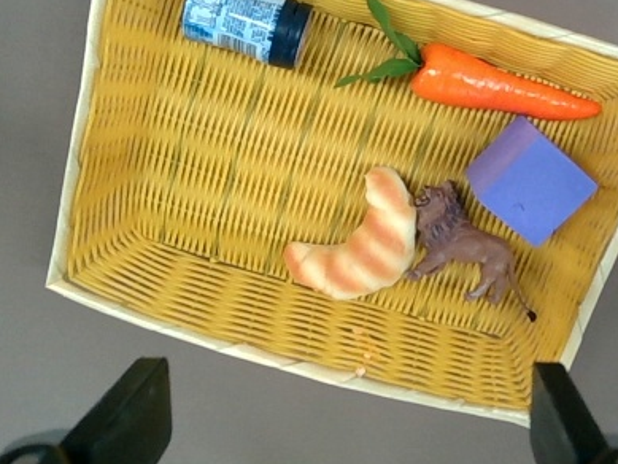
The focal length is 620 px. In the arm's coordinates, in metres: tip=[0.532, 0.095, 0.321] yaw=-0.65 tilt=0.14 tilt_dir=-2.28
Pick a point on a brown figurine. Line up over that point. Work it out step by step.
Brown figurine: at (448, 235)
Going straight down, the gripper lands at: (382, 126)
Gap right in the picture ≈ 0.049 m
Gap up in the picture ≈ -0.079 m
Picture right, in the arm's axes = (cos(yaw), sin(yaw)) = (cos(-0.65), sin(-0.65)) = (0.796, -0.605)
Picture up, in the arm's axes = (-sin(yaw), cos(yaw)) = (0.605, 0.796)
Move = gap right * picture right + gap up * picture up = 0.049 * (0.796, -0.605) + (-0.079) * (0.605, 0.796) = (-0.009, -0.093) m
New position = tip + move = (0.532, 0.095) + (-0.009, -0.093) = (0.523, 0.002) m
Distance to move = sqrt((-0.009)^2 + (-0.093)^2) = 0.093 m
Already lined up (within 0.02 m)? 0.093 >= 0.02, so no
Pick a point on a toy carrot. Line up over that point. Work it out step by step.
Toy carrot: at (455, 78)
Going straight down, the gripper lands at: (382, 126)
Gap right in the picture ≈ 0.051 m
Gap up in the picture ≈ 0.042 m
Picture right, in the arm's axes = (cos(yaw), sin(yaw)) = (cos(-0.65), sin(-0.65)) = (0.796, -0.605)
Picture up, in the arm's axes = (-sin(yaw), cos(yaw)) = (0.605, 0.796)
Move = gap right * picture right + gap up * picture up = 0.051 * (0.796, -0.605) + 0.042 * (0.605, 0.796) = (0.066, 0.003) m
New position = tip + move = (0.532, 0.095) + (0.066, 0.003) = (0.598, 0.098) m
Distance to move = sqrt(0.066^2 + 0.003^2) = 0.066 m
Already lined up (within 0.02 m)? 0.066 >= 0.02, so no
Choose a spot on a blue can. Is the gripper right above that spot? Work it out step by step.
Blue can: at (254, 23)
Going straight down, the gripper lands at: (382, 126)
Gap right in the picture ≈ -0.081 m
Gap up in the picture ≈ 0.082 m
Picture right, in the arm's axes = (cos(yaw), sin(yaw)) = (cos(-0.65), sin(-0.65)) = (0.796, -0.605)
Picture up, in the arm's axes = (-sin(yaw), cos(yaw)) = (0.605, 0.796)
Move = gap right * picture right + gap up * picture up = -0.081 * (0.796, -0.605) + 0.082 * (0.605, 0.796) = (-0.015, 0.114) m
New position = tip + move = (0.532, 0.095) + (-0.015, 0.114) = (0.517, 0.209) m
Distance to move = sqrt((-0.015)^2 + 0.114^2) = 0.115 m
Lined up (within 0.02 m)? 0.115 >= 0.02, so no
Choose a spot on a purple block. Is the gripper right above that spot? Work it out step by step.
Purple block: at (526, 181)
Going straight down, the gripper lands at: (382, 126)
Gap right in the picture ≈ 0.099 m
Gap up in the picture ≈ -0.028 m
Picture right, in the arm's axes = (cos(yaw), sin(yaw)) = (cos(-0.65), sin(-0.65)) = (0.796, -0.605)
Picture up, in the arm's axes = (-sin(yaw), cos(yaw)) = (0.605, 0.796)
Move = gap right * picture right + gap up * picture up = 0.099 * (0.796, -0.605) + (-0.028) * (0.605, 0.796) = (0.062, -0.082) m
New position = tip + move = (0.532, 0.095) + (0.062, -0.082) = (0.594, 0.013) m
Distance to move = sqrt(0.062^2 + (-0.082)^2) = 0.103 m
Lined up (within 0.02 m)? 0.103 >= 0.02, so no
